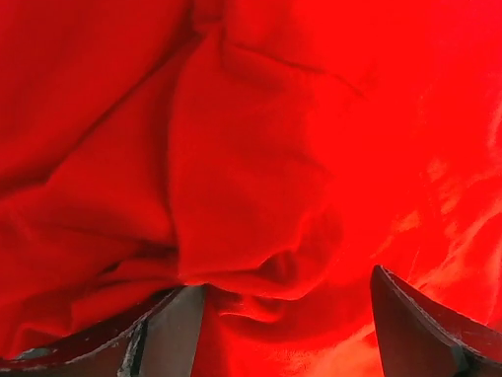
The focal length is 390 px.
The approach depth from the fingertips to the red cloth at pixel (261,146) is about 0.8 inches.
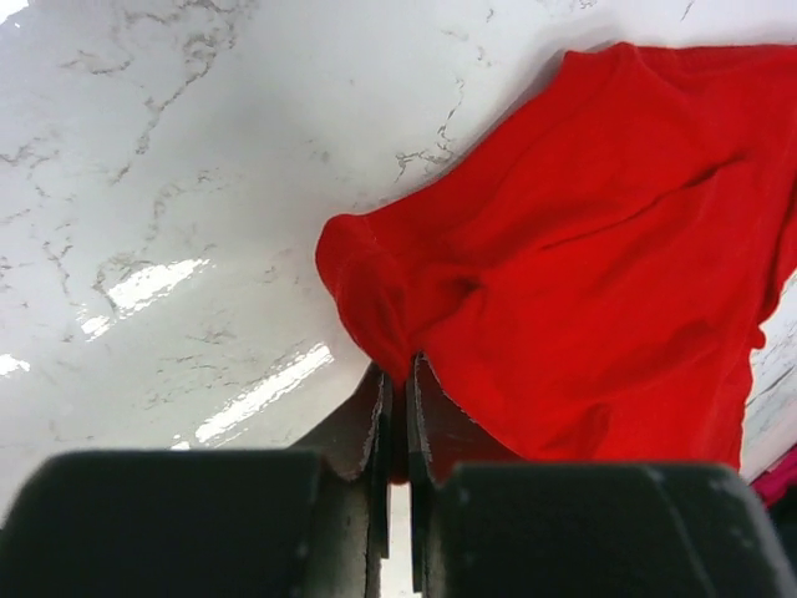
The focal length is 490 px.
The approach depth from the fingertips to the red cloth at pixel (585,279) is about 3.3 inches.
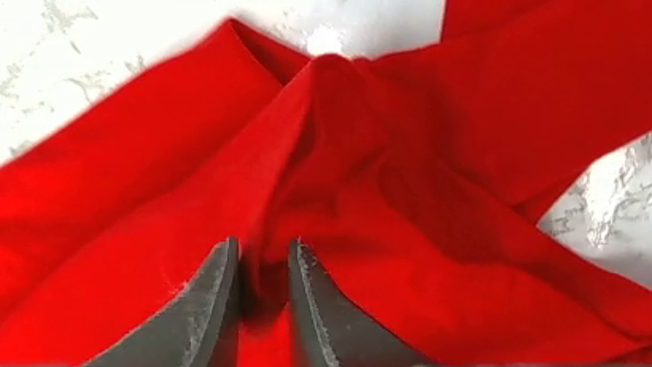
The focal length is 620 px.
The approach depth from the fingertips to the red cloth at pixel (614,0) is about 3.5 inches.
